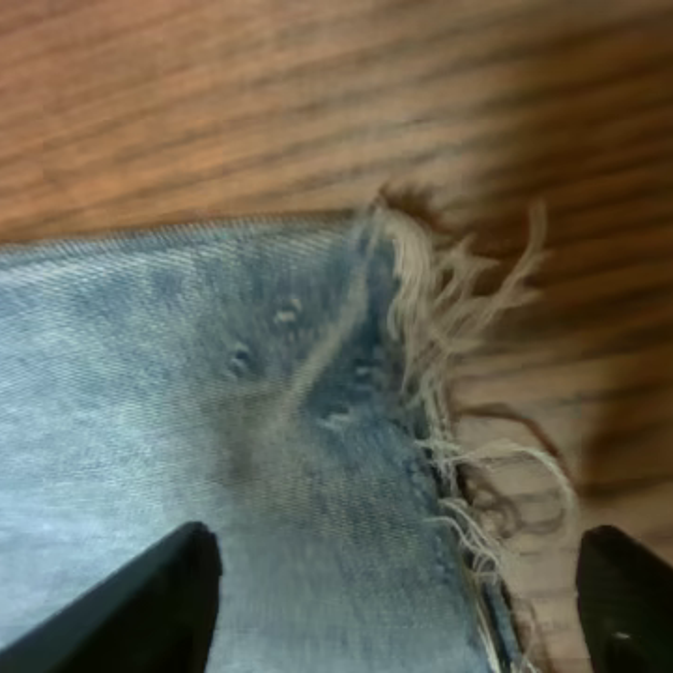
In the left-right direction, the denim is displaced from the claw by six centimetres to the left.
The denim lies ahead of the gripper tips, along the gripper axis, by three centimetres.
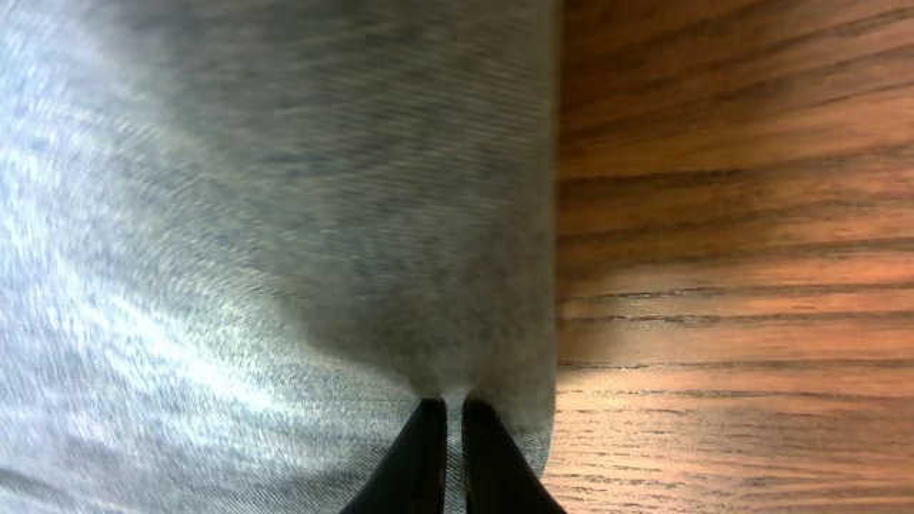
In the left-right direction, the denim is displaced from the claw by three centimetres to the left.
